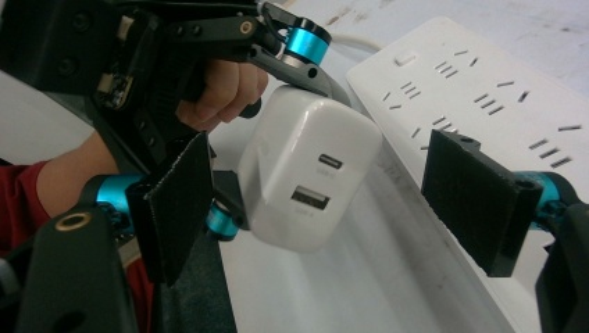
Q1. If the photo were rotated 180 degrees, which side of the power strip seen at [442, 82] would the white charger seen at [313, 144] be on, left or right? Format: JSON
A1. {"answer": "right"}

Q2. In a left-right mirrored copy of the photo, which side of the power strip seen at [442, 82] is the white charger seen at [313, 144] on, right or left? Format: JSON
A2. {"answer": "right"}

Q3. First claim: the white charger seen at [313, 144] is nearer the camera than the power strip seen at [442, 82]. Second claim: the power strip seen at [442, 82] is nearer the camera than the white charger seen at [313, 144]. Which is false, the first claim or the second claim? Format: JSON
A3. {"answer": "the second claim"}

